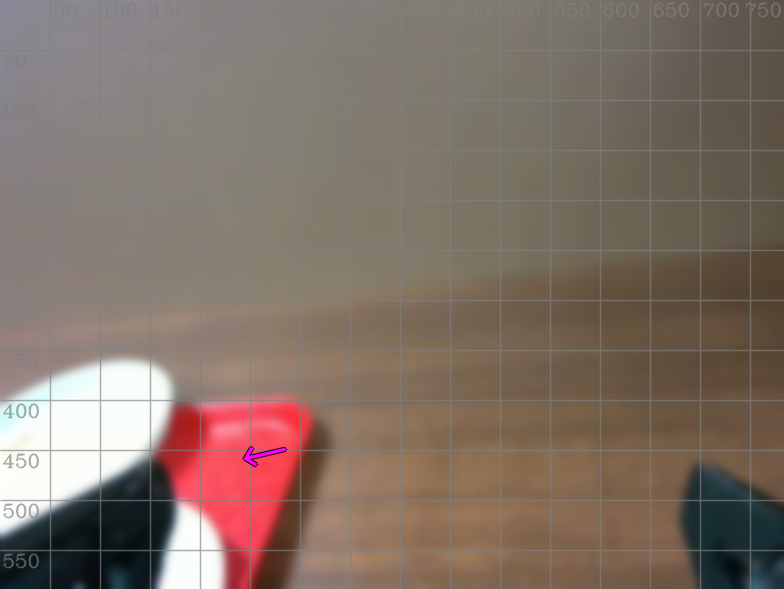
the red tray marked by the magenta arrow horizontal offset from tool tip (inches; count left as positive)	5.5
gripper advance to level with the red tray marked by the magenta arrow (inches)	9.3
